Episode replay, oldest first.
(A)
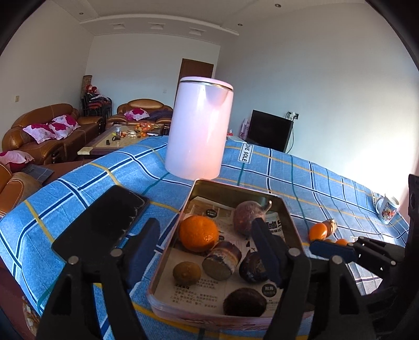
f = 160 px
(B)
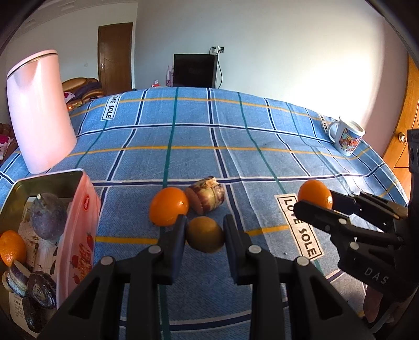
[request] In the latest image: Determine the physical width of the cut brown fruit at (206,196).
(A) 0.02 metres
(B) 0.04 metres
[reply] (B)
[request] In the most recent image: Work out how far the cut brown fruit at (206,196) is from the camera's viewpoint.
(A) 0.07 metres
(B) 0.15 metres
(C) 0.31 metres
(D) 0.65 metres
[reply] (B)
